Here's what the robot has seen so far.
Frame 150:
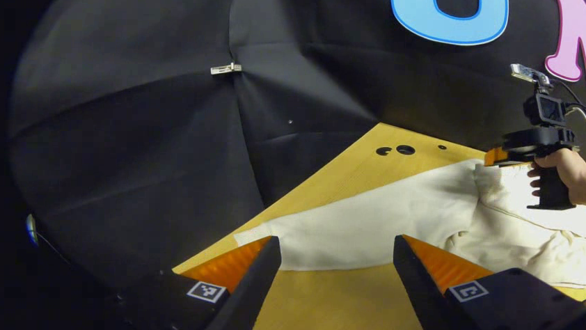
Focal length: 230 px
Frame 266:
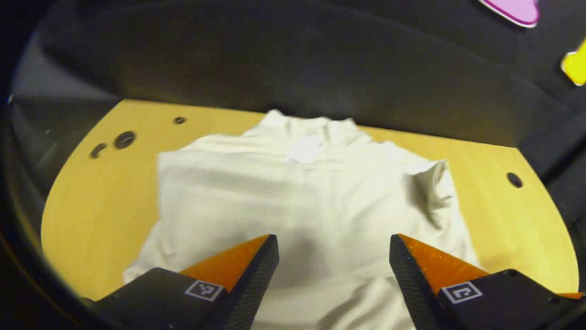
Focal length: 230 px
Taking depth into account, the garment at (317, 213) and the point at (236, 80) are 258mm apart.
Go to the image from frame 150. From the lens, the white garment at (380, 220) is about 376mm away.
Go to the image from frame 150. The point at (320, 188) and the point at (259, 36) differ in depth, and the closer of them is the point at (320, 188).
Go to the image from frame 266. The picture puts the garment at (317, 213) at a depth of 286mm.
